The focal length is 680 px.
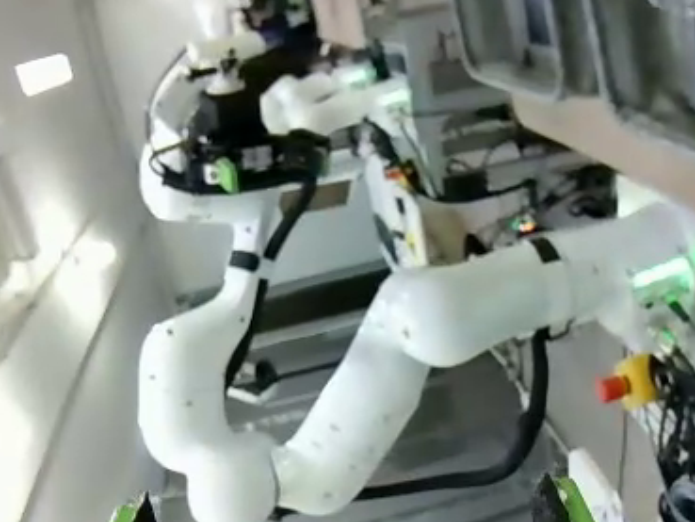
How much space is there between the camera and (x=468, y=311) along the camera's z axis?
76.4cm

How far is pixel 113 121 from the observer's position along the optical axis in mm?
5147

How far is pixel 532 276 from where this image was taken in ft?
2.636

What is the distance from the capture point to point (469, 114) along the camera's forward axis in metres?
2.291

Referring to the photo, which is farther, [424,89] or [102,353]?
[102,353]

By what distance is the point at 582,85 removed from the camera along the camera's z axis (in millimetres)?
573

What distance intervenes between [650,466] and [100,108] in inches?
169.17

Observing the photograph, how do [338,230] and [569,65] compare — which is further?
[338,230]

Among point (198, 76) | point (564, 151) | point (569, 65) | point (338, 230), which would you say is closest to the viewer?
point (569, 65)

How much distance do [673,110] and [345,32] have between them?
1849mm

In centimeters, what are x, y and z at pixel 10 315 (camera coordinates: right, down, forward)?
(-148.9, 21.9, 278.7)

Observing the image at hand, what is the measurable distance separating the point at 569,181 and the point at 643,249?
1.899 m

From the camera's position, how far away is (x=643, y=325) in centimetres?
83.8

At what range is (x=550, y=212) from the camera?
2649 mm

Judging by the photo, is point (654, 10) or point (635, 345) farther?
point (635, 345)

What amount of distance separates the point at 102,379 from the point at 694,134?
3.574m

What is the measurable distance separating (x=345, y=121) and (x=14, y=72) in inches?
87.79

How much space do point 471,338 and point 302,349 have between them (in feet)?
18.856

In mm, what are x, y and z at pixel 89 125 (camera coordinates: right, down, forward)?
(-1765, -962, 4470)

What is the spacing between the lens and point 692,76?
481mm

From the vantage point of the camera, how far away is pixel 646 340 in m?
0.854

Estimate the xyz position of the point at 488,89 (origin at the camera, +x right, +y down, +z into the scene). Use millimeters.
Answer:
(475, -582, 2246)

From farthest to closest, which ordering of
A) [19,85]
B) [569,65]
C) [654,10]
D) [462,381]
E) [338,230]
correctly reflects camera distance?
[338,230]
[462,381]
[19,85]
[569,65]
[654,10]
